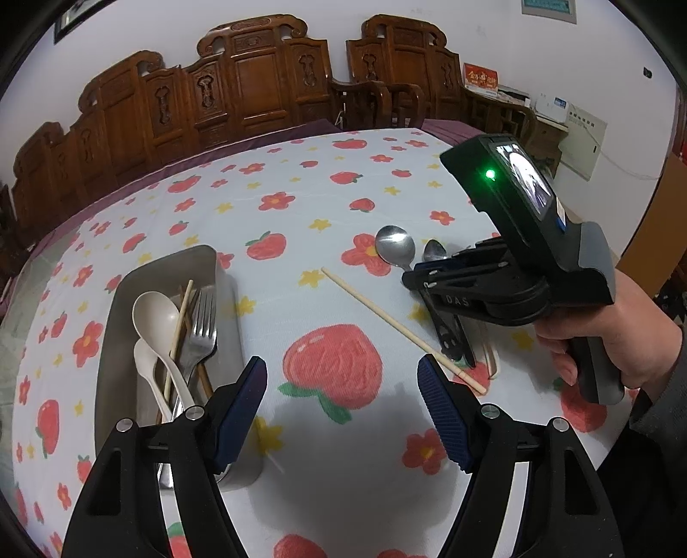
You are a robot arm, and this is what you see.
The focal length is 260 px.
> gripper aperture needed for the spoon at (395, 247)? [mm] Answer in JSON.
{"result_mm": 46}
> the depth at the spoon at (395, 247)? [mm] Answer in JSON.
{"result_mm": 268}
> Can you tell how far the steel tray at (165, 279) is from the camera? [mm] Answer in JSON.
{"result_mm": 231}
> Estimate depth: the fork at (201, 320). [mm] Answer in JSON.
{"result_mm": 224}
